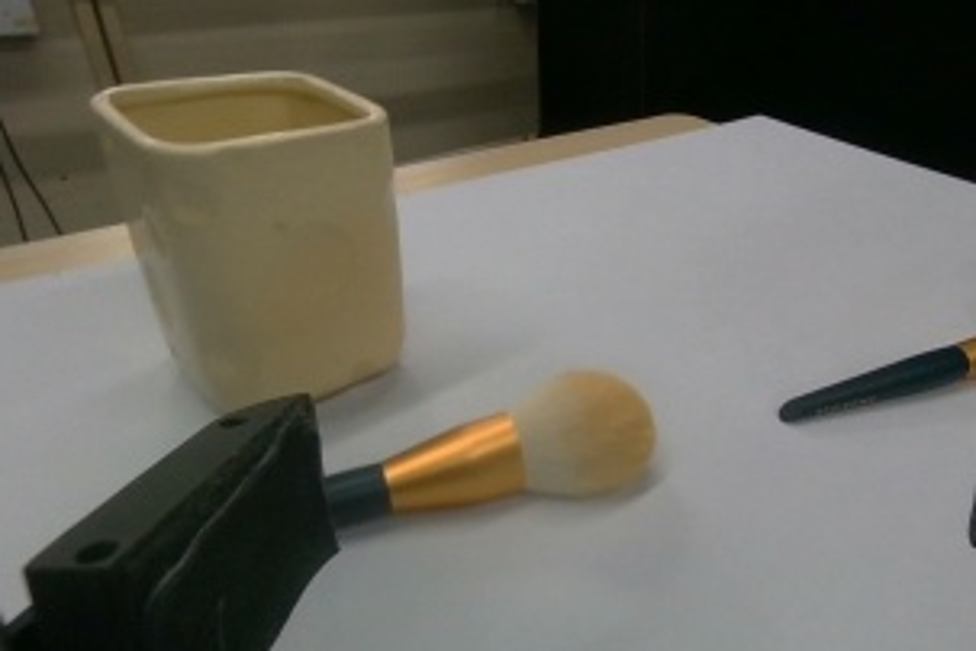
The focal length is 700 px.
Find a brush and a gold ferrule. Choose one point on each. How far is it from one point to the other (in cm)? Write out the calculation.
Brush: pixel (562, 446), depth ≈ 23.5 cm
Gold ferrule: pixel (462, 468), depth ≈ 23.1 cm
Gap in the image plane ≈ 3.4 cm
Depth gap = 23.5 − 23.1 = 0.4 cm
Total distance = √(gap in the image plane² + depth gap²) = √(3.4² + 0.4²) = 3.4 cm
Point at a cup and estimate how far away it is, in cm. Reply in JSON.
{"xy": [249, 162], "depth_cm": 21.5}
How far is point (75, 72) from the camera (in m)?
1.16
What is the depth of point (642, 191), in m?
0.50
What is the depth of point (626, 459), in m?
0.24
